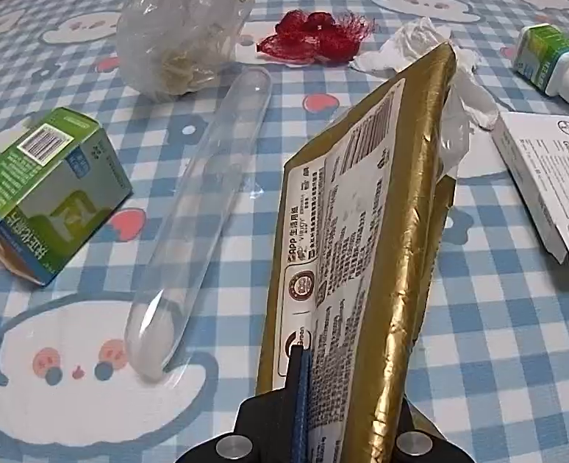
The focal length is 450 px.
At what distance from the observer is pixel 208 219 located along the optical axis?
0.734 ft

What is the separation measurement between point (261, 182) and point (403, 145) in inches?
5.94

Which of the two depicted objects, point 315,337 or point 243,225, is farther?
point 243,225

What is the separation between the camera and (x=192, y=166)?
0.236m

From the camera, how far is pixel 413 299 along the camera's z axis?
0.084 meters

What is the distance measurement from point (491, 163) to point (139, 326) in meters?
0.215

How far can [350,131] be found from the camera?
13.6 cm

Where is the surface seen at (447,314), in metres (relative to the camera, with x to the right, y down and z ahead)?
(0.073, 0.037, 0.193)

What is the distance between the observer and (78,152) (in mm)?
204

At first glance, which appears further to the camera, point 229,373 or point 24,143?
point 24,143

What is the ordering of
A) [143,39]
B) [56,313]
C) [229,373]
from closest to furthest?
[229,373] < [56,313] < [143,39]

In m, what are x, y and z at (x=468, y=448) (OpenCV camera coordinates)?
(0.073, 0.087, 0.155)

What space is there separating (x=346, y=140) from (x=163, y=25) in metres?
0.170

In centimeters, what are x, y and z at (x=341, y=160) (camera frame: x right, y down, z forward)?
(1.7, -2.1, 13.1)

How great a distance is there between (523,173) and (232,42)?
200mm

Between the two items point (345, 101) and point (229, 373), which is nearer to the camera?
point (229, 373)

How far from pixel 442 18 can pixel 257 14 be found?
0.171m

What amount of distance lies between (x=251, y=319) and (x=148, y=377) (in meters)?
0.053

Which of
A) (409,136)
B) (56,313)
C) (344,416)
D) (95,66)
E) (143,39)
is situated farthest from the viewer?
(95,66)

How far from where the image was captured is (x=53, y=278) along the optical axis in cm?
21.6

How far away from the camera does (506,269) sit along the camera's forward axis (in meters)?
0.205

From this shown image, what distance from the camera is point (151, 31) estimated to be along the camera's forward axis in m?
0.244

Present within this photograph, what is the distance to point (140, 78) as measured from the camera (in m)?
0.268
